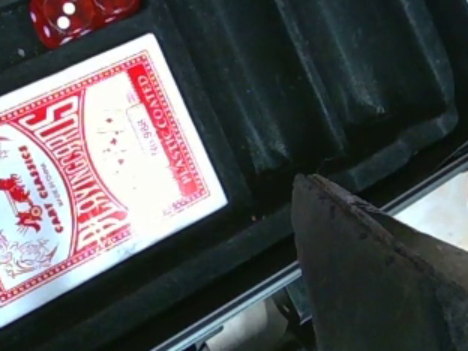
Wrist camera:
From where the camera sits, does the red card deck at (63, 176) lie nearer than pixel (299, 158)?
Yes
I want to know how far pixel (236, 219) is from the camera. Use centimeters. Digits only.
23.0
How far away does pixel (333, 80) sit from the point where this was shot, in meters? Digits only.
0.275
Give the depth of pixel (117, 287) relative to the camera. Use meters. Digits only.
0.208
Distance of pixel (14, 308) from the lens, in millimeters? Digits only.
194
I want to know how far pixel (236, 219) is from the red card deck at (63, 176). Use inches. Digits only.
2.5
